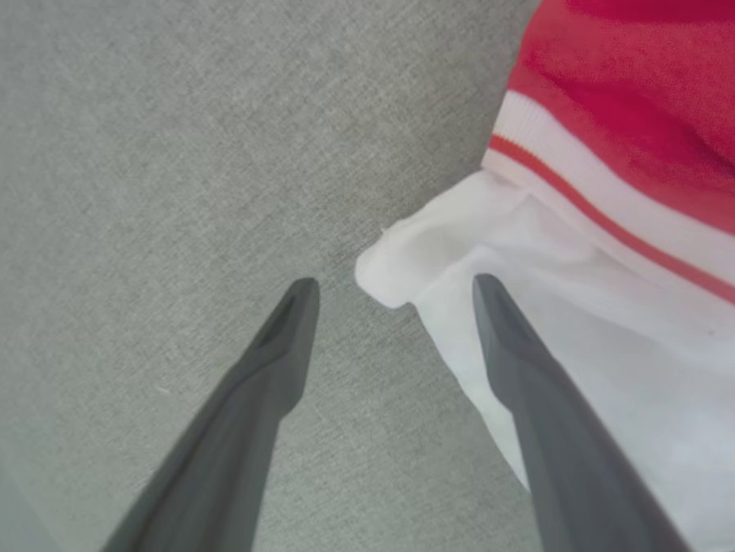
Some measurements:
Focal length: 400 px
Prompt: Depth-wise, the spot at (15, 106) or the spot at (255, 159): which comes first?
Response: The spot at (255, 159), by the look of it.

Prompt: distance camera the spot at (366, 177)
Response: About 12.4cm.

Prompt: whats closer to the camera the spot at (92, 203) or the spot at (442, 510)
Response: The spot at (442, 510) sits closer.

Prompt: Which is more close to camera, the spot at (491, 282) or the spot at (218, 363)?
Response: The spot at (491, 282) is nearer.

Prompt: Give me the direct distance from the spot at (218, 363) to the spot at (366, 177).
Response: About 9.5cm.

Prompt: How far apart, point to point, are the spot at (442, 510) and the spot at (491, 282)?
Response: approx 9.5cm

